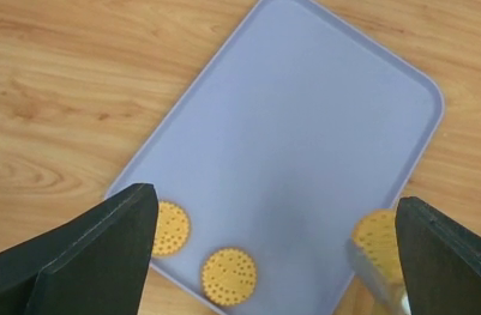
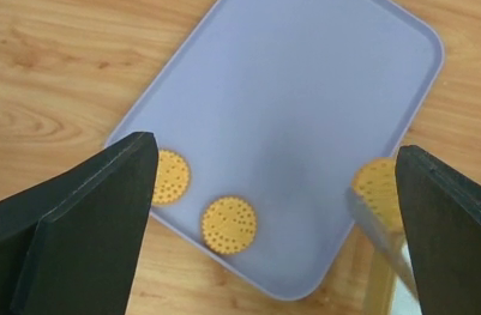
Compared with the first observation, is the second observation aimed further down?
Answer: yes
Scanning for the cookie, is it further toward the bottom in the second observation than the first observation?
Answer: no
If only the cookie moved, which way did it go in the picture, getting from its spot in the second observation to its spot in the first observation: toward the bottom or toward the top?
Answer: toward the bottom
